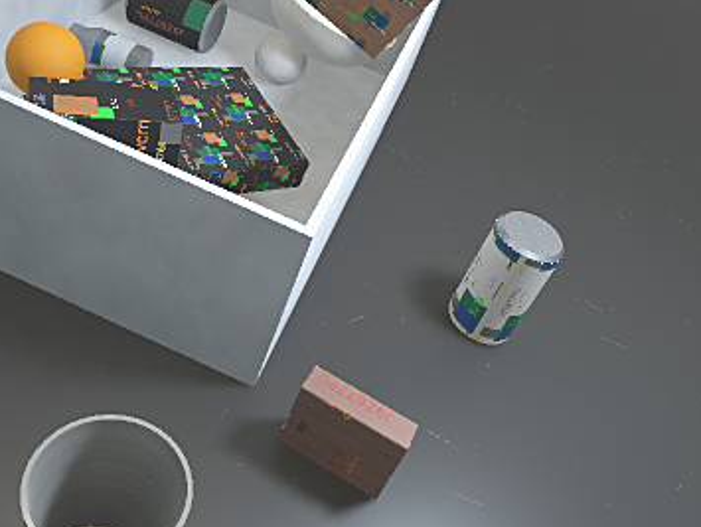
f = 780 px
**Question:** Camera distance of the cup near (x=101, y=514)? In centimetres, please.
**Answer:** 51.9

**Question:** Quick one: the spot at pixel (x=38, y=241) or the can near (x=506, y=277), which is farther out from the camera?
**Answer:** can near (x=506, y=277)

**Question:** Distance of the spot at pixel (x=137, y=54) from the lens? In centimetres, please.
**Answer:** 85.7

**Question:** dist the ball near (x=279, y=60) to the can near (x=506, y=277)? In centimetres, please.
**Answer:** 41.4

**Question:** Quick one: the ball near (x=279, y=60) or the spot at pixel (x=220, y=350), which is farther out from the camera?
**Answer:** ball near (x=279, y=60)

